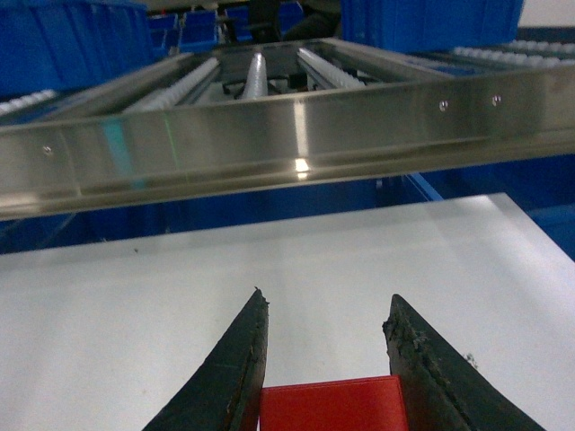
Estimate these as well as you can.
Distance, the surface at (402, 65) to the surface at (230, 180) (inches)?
They're about 12.9 inches apart.

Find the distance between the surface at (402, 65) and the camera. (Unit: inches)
Roughly 21.1 inches from the viewpoint.

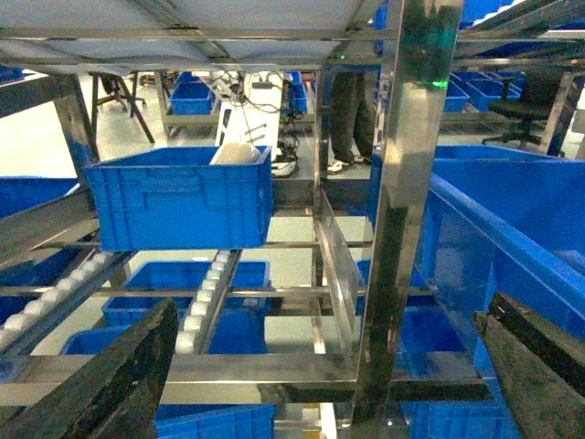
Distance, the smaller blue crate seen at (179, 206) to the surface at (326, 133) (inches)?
They're about 19.7 inches apart.

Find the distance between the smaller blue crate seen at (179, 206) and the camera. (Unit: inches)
Roughly 26.4 inches from the viewpoint.

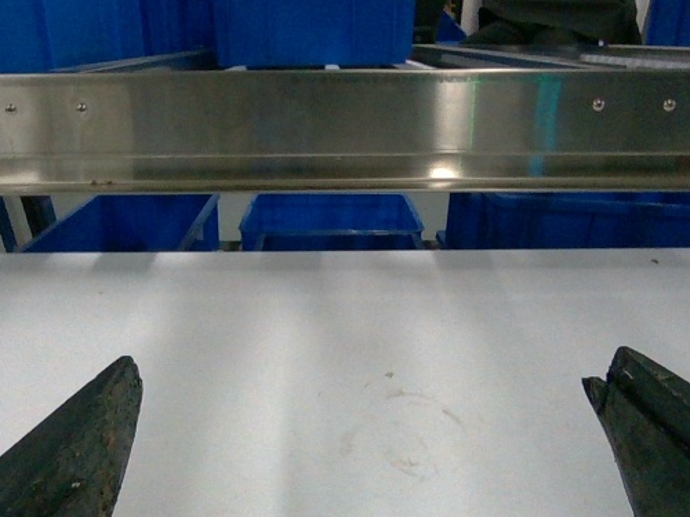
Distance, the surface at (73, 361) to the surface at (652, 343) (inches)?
They're about 17.3 inches apart.

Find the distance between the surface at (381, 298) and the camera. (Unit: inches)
Roughly 19.0 inches from the viewpoint.

